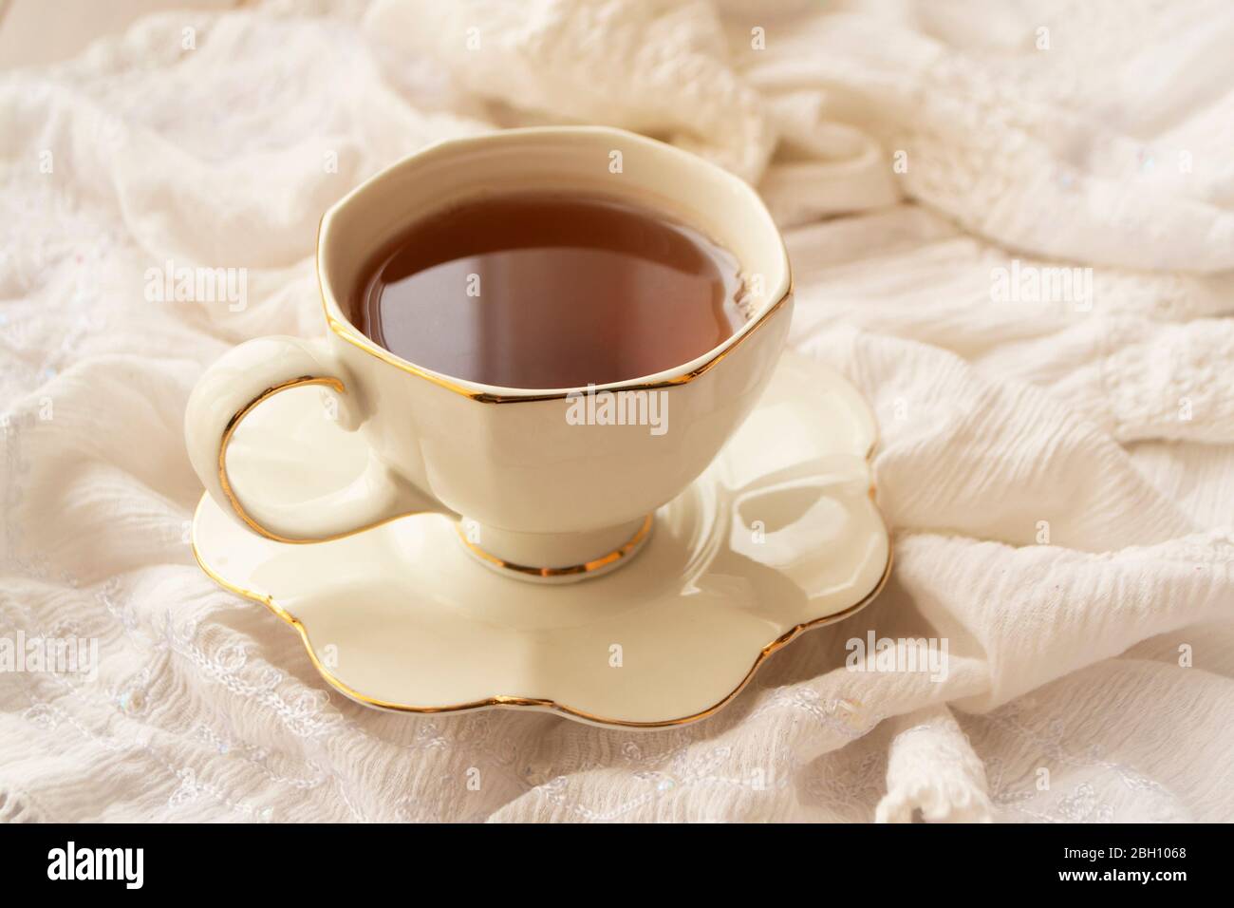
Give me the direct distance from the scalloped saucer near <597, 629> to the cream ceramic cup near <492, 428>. 0.058 m.
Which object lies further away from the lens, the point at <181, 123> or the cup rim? The point at <181, 123>.
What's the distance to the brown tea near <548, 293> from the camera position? 0.393 m.
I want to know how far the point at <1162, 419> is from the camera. 0.437 m.
